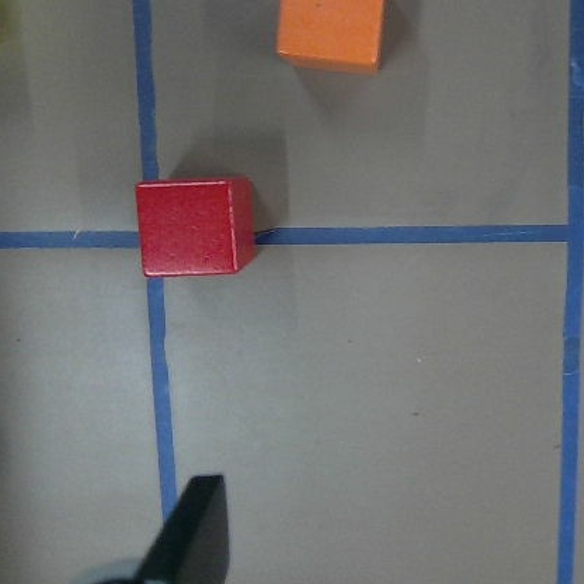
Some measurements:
* **TCP lateral offset to the red block seen at (195, 224):** Left: 10.3 centimeters
* **fingertips to the red block seen at (195, 224) along approach axis:** 17.9 centimeters
